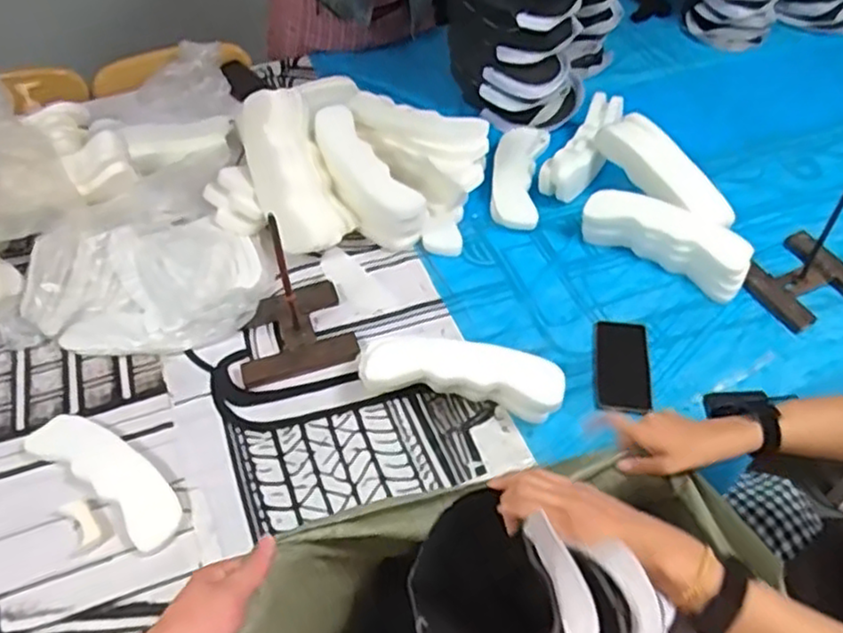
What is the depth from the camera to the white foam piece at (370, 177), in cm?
117.6
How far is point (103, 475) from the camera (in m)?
0.881
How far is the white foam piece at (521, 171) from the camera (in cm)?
128.8
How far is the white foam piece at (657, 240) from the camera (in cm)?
114.5
